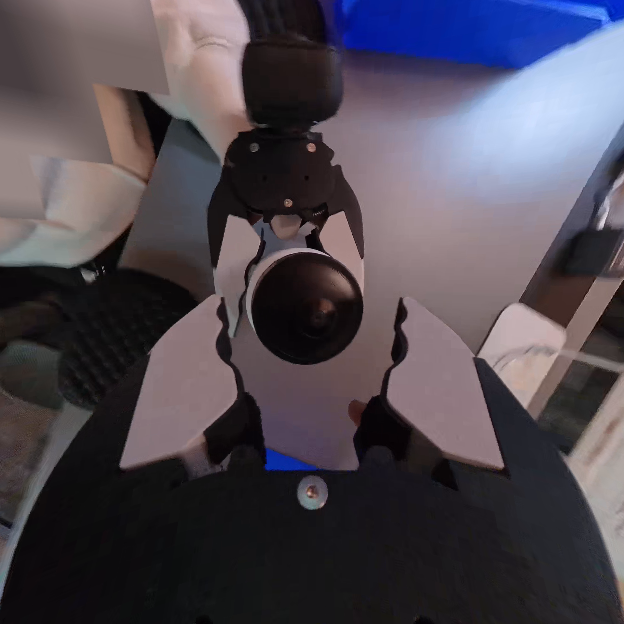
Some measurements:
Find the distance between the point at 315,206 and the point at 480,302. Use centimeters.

36.7 cm

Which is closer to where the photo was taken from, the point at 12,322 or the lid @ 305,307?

The lid @ 305,307

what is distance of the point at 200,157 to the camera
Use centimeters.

30.0 cm

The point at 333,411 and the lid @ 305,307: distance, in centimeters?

32.2 cm

